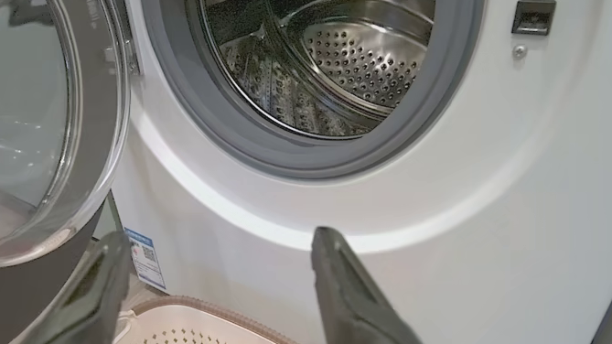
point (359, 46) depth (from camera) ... 30 in
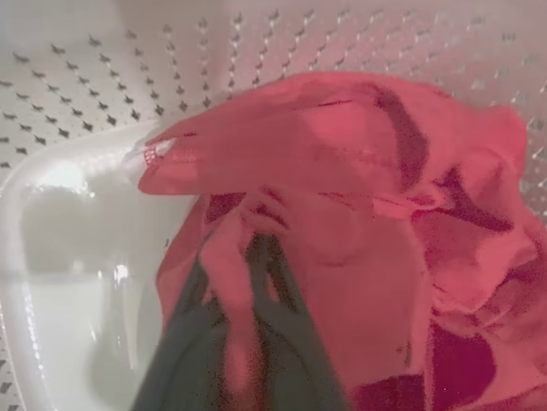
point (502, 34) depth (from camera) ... 6 in
